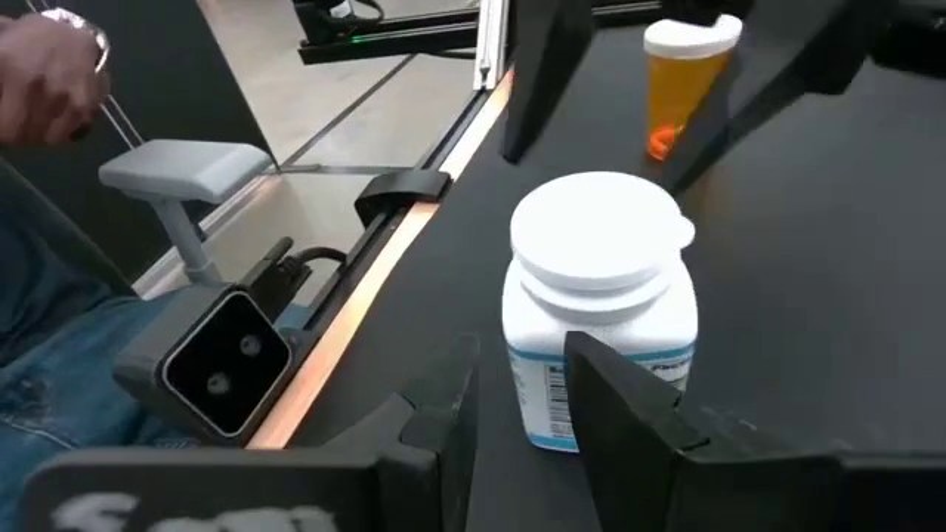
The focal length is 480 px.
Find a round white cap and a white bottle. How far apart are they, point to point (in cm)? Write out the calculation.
Round white cap: pixel (599, 226), depth ≈ 10.9 cm
White bottle: pixel (599, 281), depth ≈ 9.9 cm
Difference in the image plane ≈ 1.2 cm
Depth difference = 10.9 − 9.9 = 1.0 cm
Distance = √(difference in the image plane² + depth difference²) = √(1.2² + 1.0²) = 1.6 cm
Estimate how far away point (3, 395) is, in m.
0.451
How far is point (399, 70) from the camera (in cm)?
287.4
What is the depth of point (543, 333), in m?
0.116
